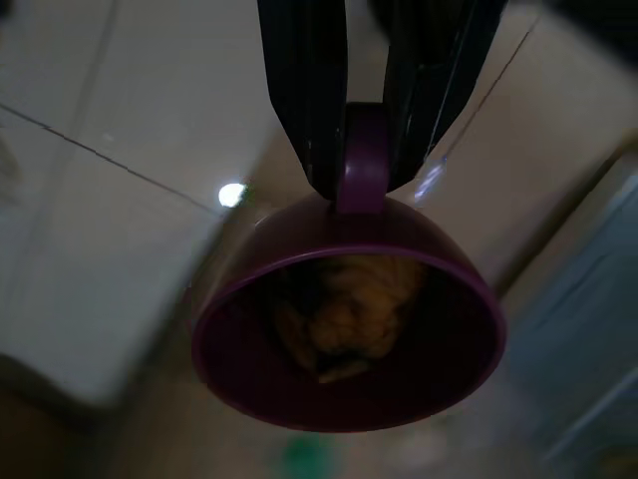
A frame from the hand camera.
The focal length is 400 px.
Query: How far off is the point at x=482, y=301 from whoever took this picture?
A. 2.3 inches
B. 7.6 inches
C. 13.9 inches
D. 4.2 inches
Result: D
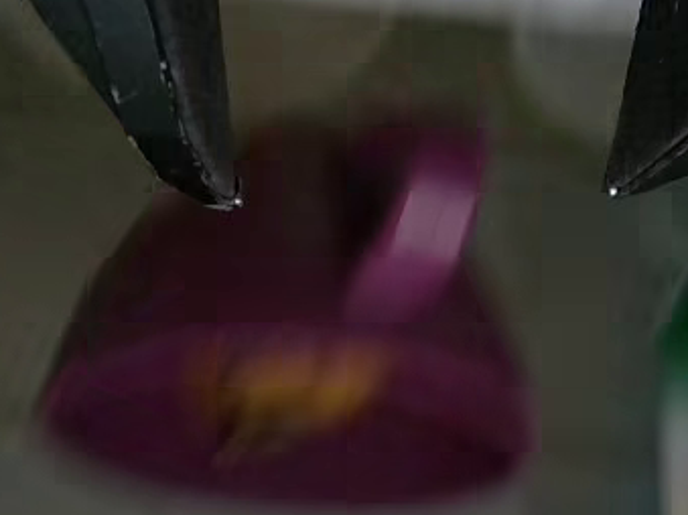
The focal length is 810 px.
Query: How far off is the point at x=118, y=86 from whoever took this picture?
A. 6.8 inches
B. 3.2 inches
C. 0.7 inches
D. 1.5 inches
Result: B
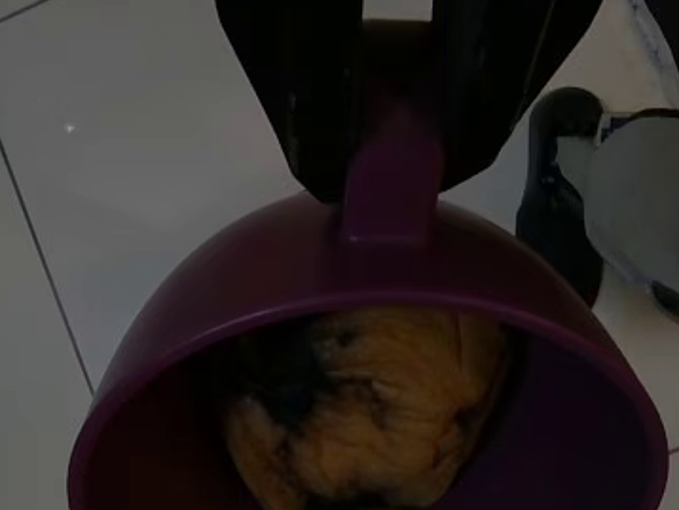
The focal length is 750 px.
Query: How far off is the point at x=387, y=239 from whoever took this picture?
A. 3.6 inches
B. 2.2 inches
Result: A
